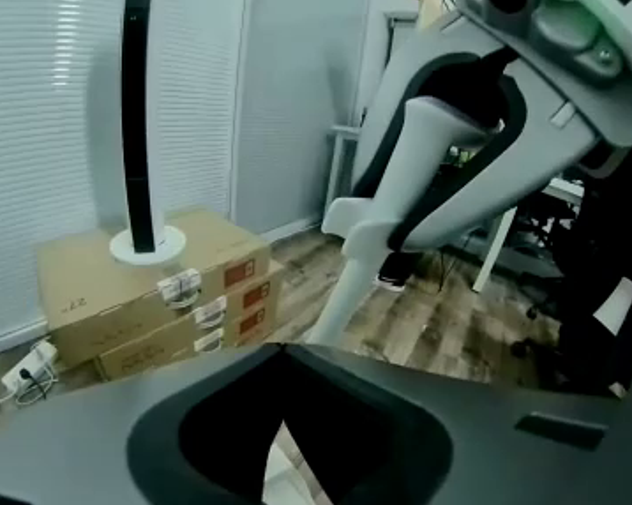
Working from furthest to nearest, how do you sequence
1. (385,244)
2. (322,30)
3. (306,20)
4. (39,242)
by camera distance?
1. (322,30)
2. (306,20)
3. (39,242)
4. (385,244)

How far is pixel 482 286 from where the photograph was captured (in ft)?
5.06

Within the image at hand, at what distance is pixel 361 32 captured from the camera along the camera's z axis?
5.183 feet

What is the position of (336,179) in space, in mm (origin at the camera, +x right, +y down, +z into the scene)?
(158, -546, 1937)

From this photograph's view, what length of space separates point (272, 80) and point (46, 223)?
1.18 meters

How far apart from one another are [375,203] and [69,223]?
3.403 ft

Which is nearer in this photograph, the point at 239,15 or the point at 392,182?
the point at 392,182

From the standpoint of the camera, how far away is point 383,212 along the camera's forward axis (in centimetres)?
11.9

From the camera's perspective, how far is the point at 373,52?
179.2 cm

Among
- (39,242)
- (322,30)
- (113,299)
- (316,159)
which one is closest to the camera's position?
(113,299)

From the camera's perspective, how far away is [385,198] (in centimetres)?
11.7

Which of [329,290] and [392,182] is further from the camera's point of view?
[329,290]

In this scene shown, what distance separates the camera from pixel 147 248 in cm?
69.8

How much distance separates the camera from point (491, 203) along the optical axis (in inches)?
3.83

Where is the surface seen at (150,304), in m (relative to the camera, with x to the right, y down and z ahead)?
(-0.415, 0.144, 0.605)

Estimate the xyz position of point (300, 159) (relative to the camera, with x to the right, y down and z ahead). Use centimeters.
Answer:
(-9.0, -58.7, 161.0)

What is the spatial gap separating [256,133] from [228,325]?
92.2cm

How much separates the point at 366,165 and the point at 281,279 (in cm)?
97.5

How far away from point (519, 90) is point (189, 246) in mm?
877

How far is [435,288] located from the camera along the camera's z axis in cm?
156.6

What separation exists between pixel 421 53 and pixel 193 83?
3.486ft

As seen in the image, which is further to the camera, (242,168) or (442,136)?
(242,168)

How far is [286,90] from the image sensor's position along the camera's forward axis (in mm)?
1260
